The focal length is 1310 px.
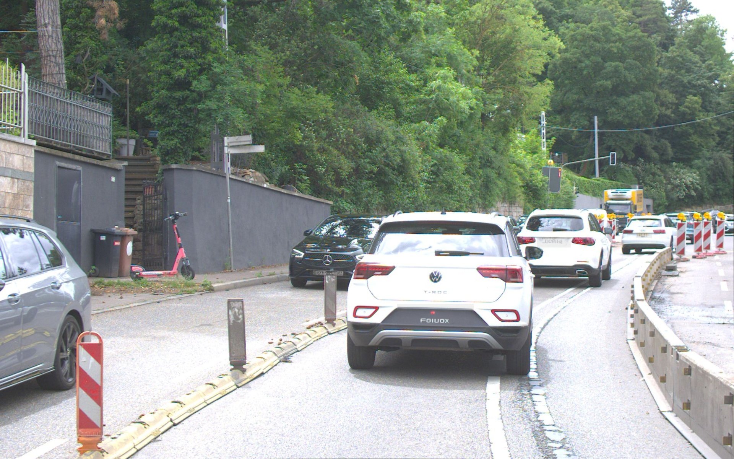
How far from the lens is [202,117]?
94.2 feet

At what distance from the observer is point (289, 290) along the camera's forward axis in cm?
2456

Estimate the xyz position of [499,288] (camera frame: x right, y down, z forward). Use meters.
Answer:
(1.20, 0.56, 11.62)

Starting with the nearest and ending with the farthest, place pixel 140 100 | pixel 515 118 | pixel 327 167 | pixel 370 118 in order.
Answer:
pixel 140 100 < pixel 327 167 < pixel 370 118 < pixel 515 118

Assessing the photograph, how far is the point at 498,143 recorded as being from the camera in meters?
63.3

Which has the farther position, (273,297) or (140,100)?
(140,100)

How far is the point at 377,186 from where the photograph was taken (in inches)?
1608

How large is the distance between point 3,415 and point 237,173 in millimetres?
22441

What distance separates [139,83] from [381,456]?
2667 centimetres

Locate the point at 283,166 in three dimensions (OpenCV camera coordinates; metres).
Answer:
(-2.16, -1.55, 34.91)

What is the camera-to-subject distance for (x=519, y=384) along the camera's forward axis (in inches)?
479

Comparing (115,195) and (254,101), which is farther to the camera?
(254,101)

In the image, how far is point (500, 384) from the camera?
1214 centimetres

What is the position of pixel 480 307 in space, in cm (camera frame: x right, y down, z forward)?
(103, 73, 1164)

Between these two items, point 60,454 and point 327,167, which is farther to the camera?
point 327,167

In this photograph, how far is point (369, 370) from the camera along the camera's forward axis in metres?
12.2

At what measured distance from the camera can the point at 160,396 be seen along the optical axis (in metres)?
10.8

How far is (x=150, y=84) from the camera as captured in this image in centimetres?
3590

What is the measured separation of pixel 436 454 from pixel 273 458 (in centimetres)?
108

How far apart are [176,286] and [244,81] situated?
7299 mm

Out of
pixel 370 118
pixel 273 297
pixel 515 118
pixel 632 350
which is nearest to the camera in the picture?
pixel 632 350

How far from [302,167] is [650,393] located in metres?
28.6

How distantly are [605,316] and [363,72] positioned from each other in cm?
2291
